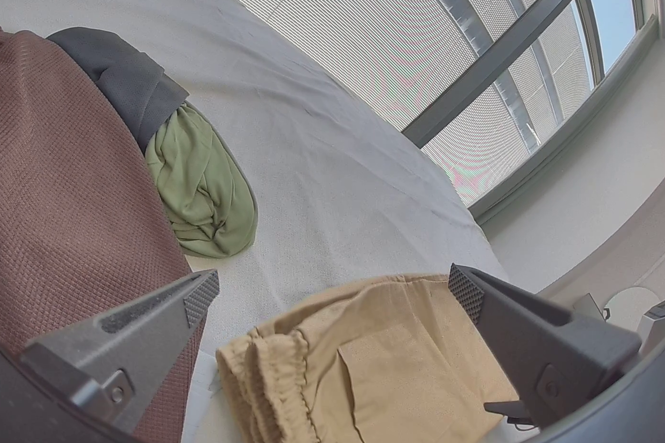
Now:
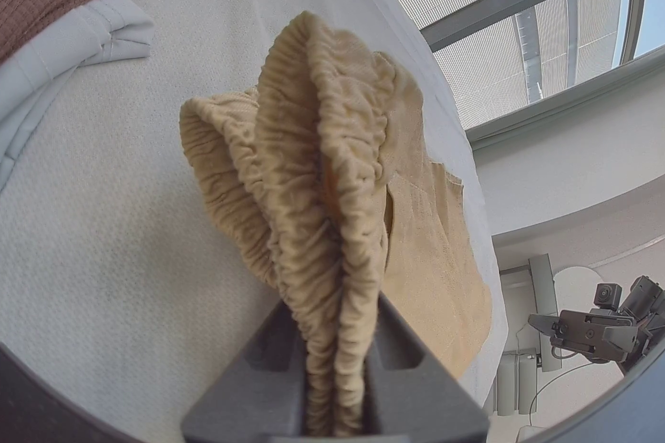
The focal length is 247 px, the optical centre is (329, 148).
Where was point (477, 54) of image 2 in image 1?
[466, 132]
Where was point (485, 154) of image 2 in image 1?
[500, 220]
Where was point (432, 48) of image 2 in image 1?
[424, 142]
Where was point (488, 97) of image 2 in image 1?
[487, 165]
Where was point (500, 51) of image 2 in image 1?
[486, 122]
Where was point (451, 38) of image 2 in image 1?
[441, 124]
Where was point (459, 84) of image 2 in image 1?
[456, 162]
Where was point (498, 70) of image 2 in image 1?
[489, 138]
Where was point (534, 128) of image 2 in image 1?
[540, 179]
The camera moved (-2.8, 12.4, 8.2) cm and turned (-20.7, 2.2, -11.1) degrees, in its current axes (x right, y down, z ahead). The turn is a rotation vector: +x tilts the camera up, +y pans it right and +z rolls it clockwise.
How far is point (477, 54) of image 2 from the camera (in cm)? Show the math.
In image 1: (466, 132)
Lens distortion: too large to triangulate
Depth ~ 136.7 cm
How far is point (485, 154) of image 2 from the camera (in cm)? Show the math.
In image 1: (500, 220)
Lens distortion: too large to triangulate
Depth ~ 188.8 cm
